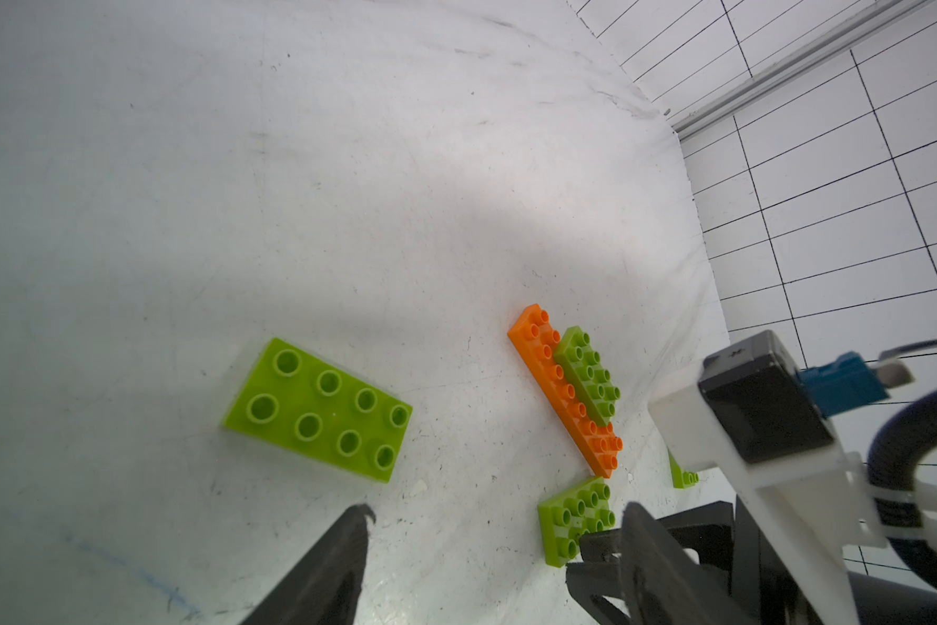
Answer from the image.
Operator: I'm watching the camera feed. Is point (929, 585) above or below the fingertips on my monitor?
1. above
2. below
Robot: 2. below
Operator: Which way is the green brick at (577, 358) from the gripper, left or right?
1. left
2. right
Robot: 2. right
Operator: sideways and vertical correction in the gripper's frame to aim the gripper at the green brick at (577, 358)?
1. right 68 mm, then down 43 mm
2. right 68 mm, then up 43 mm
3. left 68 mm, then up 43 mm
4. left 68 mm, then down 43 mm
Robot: 1. right 68 mm, then down 43 mm
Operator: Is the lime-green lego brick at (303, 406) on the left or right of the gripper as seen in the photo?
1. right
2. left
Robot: 2. left
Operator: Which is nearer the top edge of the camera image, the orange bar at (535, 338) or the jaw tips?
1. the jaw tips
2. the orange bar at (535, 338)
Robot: 2. the orange bar at (535, 338)
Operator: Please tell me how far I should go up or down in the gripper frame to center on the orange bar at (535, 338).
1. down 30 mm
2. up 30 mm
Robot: 1. down 30 mm
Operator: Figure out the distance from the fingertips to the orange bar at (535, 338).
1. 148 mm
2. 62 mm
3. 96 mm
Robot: 1. 148 mm
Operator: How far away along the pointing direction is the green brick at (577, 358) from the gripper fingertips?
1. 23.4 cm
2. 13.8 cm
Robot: 2. 13.8 cm
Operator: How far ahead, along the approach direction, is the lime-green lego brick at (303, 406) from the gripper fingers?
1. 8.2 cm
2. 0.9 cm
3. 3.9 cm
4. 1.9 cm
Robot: 3. 3.9 cm
